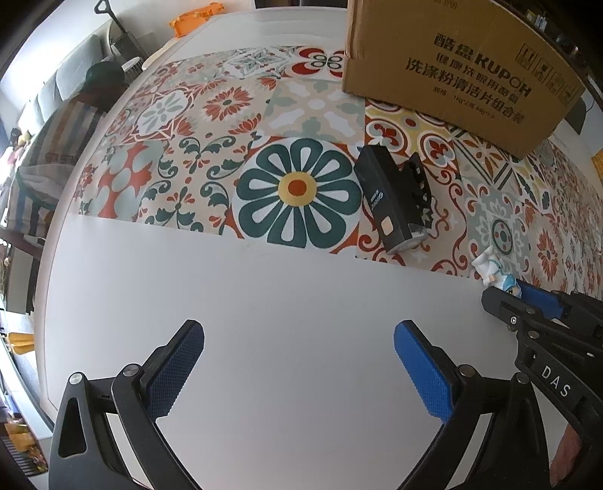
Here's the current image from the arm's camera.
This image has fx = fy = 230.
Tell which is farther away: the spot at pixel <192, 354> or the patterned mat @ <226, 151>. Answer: Comparing how far the spot at pixel <192, 354> and the patterned mat @ <226, 151> are from the camera, the farther is the patterned mat @ <226, 151>.
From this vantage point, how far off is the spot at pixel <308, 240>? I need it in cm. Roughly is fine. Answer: In this image, the depth of the spot at pixel <308, 240> is roughly 15 cm.
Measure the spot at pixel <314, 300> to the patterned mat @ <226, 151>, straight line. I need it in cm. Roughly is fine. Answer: The straight-line distance between the spot at pixel <314, 300> and the patterned mat @ <226, 151> is 14 cm.
